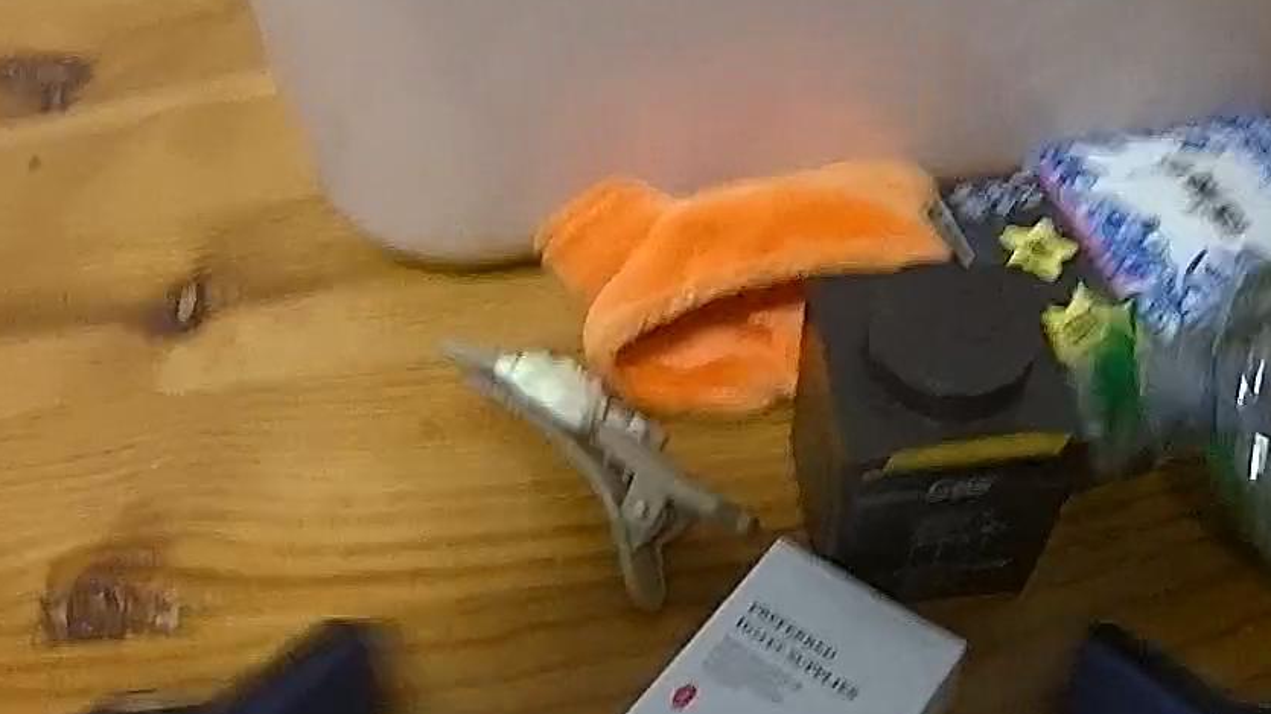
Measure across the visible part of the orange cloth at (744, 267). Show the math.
True size ~ 3.7 cm
Endpoints: (739, 184), (754, 412)
Size in the image = sqrt((754 - 739)**2 + (412 - 184)**2) = 228 px
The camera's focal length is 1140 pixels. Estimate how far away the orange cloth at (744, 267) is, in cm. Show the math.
Depth = focal length * true size / size in the image = 1140 * 3.7 / 228 = 18.5 cm
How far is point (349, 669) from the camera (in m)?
0.13
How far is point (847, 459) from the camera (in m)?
0.14
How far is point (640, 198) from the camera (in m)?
0.18
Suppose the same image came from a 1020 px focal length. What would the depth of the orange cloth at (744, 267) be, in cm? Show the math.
Depth = focal length * true size / size in the image = 1020 * 3.7 / 228 = 16.6 cm
